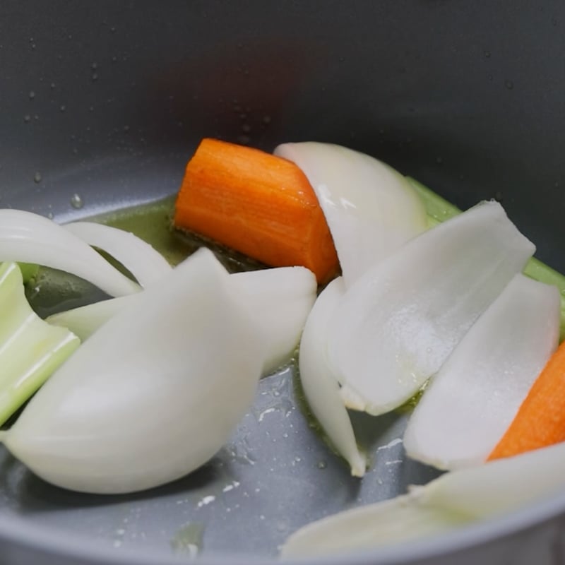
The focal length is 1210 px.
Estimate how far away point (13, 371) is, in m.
0.303
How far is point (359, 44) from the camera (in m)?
0.366
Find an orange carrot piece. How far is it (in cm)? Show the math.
Location: (255, 207)
Edges: (187, 167), (337, 257)
Size in the image = √((337 − 187)² + (257 − 167)²) = 175 px
Real size ≈ 5.0 cm
Distance = focal length × real size ÷ size in the image = 1210 × 5.0 ÷ 175 = 34.6 cm
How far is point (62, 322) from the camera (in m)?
0.319
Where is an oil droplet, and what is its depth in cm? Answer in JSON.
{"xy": [188, 539], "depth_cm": 29.4}
